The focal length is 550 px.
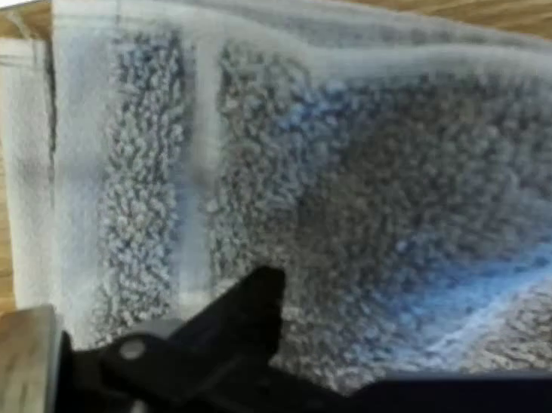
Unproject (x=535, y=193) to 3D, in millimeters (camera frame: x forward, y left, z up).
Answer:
(131, -63, 3)

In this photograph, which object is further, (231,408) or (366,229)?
(366,229)

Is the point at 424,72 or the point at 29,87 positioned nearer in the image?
the point at 424,72

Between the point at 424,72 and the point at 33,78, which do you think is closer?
the point at 424,72

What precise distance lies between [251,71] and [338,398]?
8.6 centimetres

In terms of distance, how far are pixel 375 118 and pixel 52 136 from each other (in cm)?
8.9

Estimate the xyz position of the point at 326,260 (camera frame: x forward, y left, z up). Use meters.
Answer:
(0.149, -0.014, -0.015)

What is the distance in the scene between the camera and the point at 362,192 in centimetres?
14.3

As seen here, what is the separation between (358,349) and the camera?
0.153m

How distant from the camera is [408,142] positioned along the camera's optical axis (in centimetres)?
13.7

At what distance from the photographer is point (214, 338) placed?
106 millimetres

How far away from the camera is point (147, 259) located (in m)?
0.158

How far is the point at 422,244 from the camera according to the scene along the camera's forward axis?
0.464ft

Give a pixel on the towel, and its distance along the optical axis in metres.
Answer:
(472, 136), 0.132 metres

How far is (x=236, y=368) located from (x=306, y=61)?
7.7cm

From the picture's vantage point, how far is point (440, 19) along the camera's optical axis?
0.438 feet

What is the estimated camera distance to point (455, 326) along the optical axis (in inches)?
5.84

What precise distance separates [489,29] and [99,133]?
10.5 centimetres
